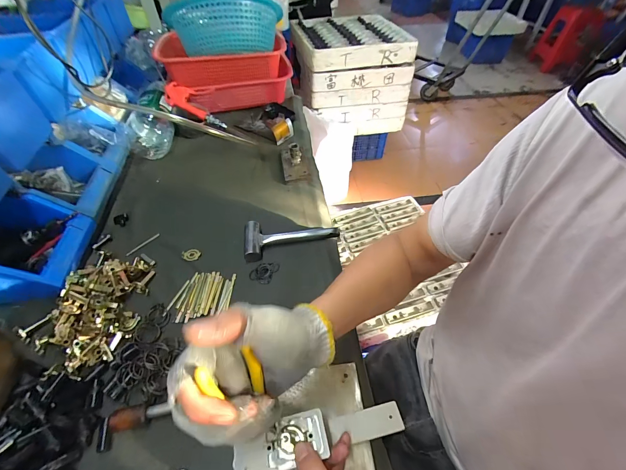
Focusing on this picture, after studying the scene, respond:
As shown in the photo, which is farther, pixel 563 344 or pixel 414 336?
pixel 414 336

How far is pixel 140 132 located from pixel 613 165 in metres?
0.854

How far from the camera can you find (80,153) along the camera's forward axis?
0.605 meters

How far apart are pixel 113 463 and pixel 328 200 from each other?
1456mm

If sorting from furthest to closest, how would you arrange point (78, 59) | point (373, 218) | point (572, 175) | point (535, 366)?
point (373, 218), point (78, 59), point (535, 366), point (572, 175)

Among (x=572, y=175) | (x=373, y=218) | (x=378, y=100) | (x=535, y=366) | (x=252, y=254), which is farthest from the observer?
(x=378, y=100)

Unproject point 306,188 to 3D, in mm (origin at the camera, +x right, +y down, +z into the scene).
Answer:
(-15, -103, 643)

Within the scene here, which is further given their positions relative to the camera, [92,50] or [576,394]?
[92,50]

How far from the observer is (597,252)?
201 mm

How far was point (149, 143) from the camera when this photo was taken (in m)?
0.738

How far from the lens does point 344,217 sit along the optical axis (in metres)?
1.138

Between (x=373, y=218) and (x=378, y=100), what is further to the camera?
(x=378, y=100)

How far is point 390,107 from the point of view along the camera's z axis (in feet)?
5.349

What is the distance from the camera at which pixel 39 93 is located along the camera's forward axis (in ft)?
1.767

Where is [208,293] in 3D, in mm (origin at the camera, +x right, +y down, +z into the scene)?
(-174, 98, 480)

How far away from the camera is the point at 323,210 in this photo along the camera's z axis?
24.13 inches

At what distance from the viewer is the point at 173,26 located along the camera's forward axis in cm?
73.5

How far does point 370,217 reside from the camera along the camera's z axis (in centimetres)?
112.7

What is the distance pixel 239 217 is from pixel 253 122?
14.20 inches

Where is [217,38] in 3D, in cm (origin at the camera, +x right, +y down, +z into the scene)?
(-23.8, -48.9, 72.0)

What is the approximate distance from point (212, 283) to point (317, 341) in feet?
0.981

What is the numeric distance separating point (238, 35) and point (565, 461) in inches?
36.84

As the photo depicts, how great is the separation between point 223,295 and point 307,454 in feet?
0.893
